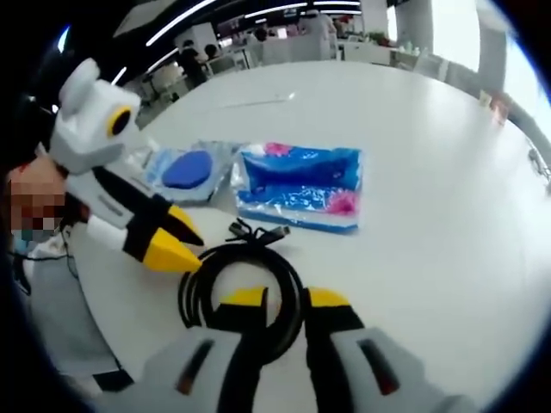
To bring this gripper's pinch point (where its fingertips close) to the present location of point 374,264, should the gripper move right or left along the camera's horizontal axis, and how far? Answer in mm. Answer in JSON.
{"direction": "right", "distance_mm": 67}

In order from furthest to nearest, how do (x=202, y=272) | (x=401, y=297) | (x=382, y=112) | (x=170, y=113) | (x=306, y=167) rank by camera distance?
(x=170, y=113) > (x=382, y=112) > (x=306, y=167) > (x=202, y=272) > (x=401, y=297)

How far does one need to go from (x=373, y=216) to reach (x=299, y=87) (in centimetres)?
41.9

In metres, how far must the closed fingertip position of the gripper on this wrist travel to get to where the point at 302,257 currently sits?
0.029

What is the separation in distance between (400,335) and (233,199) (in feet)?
0.730

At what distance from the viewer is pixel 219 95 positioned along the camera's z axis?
0.522m

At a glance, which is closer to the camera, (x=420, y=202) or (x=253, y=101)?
(x=420, y=202)

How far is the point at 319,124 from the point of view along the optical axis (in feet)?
0.887

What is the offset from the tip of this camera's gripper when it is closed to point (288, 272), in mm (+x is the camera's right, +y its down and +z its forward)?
(-7, -5, 8)

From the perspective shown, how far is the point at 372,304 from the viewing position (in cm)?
11.7

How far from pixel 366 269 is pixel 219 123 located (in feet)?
1.276

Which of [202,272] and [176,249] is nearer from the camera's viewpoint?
[176,249]

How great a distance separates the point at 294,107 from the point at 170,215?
12.23 inches

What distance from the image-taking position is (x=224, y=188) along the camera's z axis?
21.9cm

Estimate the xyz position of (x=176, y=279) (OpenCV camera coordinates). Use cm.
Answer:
(-11.7, 7.7, 16.0)

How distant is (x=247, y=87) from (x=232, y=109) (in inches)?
7.91

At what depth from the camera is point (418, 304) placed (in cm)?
10.4

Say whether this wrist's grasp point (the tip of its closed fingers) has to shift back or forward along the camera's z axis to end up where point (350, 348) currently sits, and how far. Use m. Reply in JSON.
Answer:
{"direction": "back", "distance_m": 0.080}

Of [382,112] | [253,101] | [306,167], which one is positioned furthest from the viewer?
[253,101]

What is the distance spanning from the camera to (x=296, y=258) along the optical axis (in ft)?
0.504

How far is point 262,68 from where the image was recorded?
73.1cm

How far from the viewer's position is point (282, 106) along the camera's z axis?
1.114 ft

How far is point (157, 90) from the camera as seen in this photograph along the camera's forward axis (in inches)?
132.65

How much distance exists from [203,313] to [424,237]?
21.9 centimetres

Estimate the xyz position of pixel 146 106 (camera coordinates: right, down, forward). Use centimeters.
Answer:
(-397.9, -298.6, 343.4)

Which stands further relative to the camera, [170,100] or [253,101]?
[170,100]

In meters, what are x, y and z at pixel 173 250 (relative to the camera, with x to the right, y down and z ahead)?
(-0.082, 0.031, 0.113)
